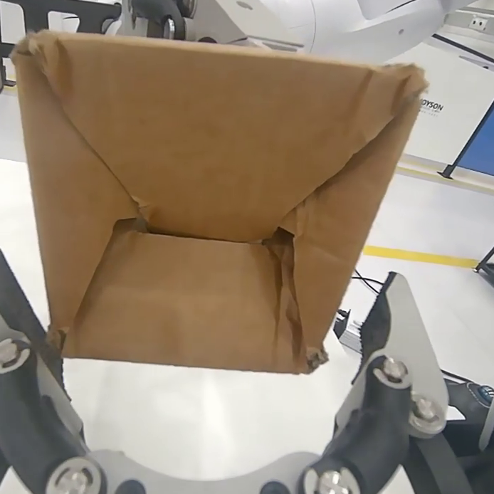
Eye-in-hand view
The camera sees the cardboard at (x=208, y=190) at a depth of 0.081 m.
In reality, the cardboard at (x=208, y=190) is 0.076 m wide.
